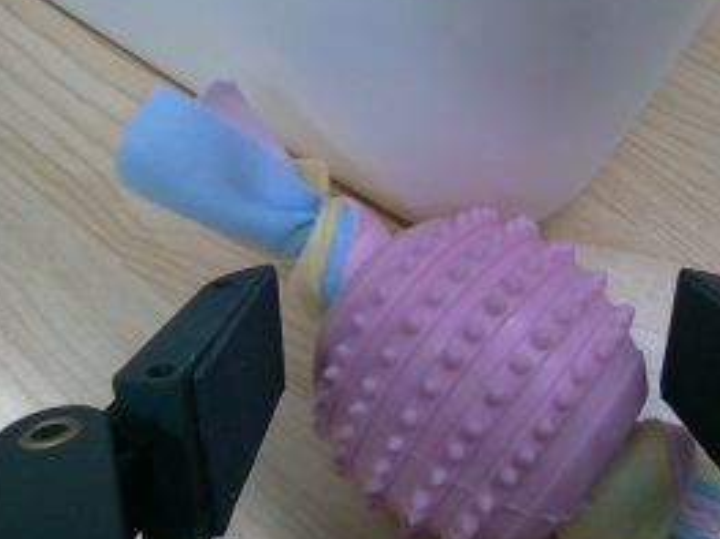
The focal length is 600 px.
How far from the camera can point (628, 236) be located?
14.9cm

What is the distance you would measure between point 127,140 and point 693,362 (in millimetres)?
94

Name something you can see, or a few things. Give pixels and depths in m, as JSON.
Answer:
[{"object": "pink studded rubber toy", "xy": [477, 384], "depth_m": 0.071}]

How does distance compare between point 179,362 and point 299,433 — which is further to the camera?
point 299,433

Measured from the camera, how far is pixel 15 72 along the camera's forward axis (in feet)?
0.578

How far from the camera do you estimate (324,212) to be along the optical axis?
9.1cm

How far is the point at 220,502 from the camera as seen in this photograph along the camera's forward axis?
0.236ft

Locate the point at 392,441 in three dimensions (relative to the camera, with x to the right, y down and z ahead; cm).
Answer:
(0.4, 2.2, 7.4)

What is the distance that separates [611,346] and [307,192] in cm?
4.9

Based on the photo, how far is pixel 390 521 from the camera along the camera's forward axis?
0.395 feet

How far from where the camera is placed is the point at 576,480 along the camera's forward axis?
7.1cm

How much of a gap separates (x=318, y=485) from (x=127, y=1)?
119mm

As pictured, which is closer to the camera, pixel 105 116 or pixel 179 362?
pixel 179 362

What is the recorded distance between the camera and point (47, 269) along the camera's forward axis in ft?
0.490

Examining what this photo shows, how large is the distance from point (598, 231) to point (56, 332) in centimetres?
13.3

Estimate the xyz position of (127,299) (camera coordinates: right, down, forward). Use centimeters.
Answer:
(-5.3, 0.7, 14.5)

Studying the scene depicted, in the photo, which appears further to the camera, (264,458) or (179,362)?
(264,458)

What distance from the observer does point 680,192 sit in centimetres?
15.4
